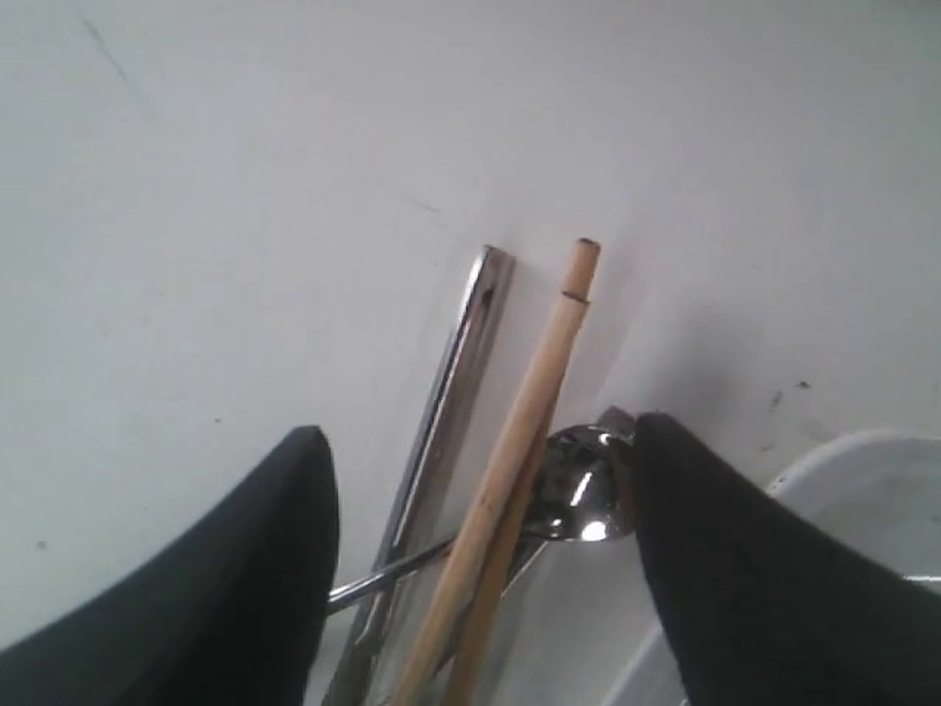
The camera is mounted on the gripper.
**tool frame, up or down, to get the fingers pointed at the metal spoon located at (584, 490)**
down

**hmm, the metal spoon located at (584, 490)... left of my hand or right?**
right

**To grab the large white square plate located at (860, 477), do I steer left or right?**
right

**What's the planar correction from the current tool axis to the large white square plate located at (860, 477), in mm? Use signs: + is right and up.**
[102, -32]

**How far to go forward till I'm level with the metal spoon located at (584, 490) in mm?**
55

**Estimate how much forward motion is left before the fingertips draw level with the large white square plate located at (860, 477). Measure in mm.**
59

